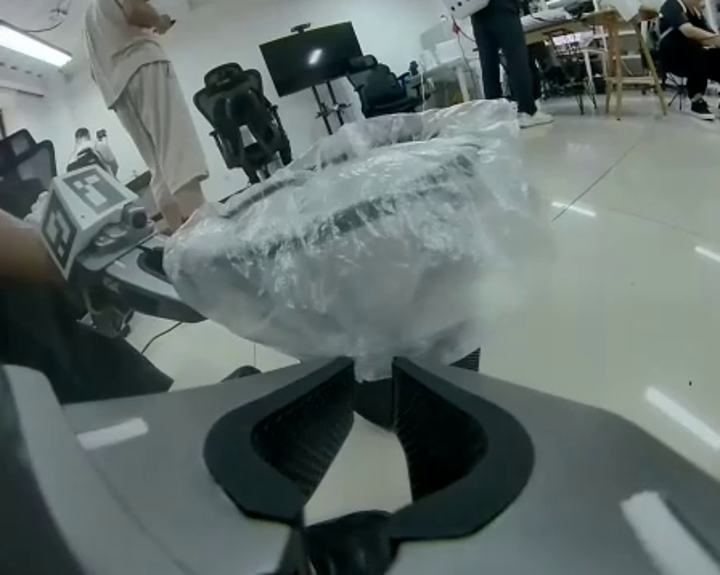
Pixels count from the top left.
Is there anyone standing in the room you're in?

Yes, people are standing.

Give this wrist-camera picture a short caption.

Gripper holding a plastic-wrapped item

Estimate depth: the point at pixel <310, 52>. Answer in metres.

about 2.07m

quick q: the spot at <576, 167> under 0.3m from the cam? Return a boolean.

false

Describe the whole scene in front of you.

My gripper's dark, ridged fingers are in the foreground, with a bulky item covered in clear, crinkled plastic just beyond them. To the left is another grey device carrying black-and-white square markers. Behind is a bright room with a glossy pale floor, office chairs, a large screen on a stand, tables and several people.

